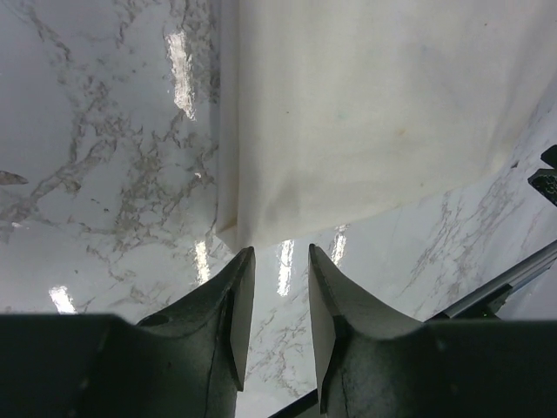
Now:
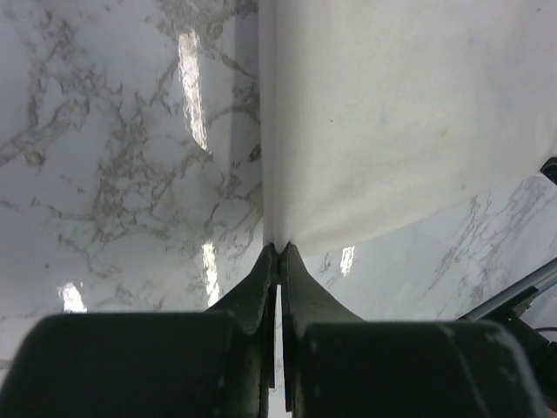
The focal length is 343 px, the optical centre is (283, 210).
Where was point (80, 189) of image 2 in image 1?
[106, 209]
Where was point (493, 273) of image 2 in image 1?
[467, 272]
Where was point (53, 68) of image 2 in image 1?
[91, 117]
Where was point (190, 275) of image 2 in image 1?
[192, 277]
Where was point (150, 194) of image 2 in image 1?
[161, 211]
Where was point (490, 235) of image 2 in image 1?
[462, 238]
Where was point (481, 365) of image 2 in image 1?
on the gripper
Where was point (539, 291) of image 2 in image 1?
[513, 288]
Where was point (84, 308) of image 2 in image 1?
[104, 306]
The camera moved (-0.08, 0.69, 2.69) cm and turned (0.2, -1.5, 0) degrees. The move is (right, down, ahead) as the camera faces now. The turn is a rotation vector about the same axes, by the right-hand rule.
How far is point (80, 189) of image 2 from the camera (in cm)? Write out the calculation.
In image 1: (106, 209)
Lens distortion: small
Corrected for the turn = (106, 209) rotated by (-0.2, 1.5, 0) degrees = (117, 210)
Disparity in x = 117 - 80 = 37 px
Pixels from centre = 117 - 283 = -166 px
Depth = (focal length · move right - pixels from centre · move ahead) / disparity = (343 · (-0.08) - (-166) · 2.69) / 37 = (-27.44 - (-446.54)) / 37 = 419.1 / 37 = 11.3 cm
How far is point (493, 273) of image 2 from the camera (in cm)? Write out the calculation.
In image 1: (467, 272)
Lens distortion: small
Corrected for the turn = (467, 272) rotated by (-0.2, 1.5, 0) degrees = (479, 274)
Disparity in x = 479 - 493 = -14 px
Pixels from centre = 479 - 283 = 196 px
Depth = (focal length · move right - pixels from centre · move ahead) / disparity = (343 · (-0.08) - 196 · 2.69) / (-14) = (-27.44 - 527.24) / (-14) = -554.68 / (-14) = 39.6 cm
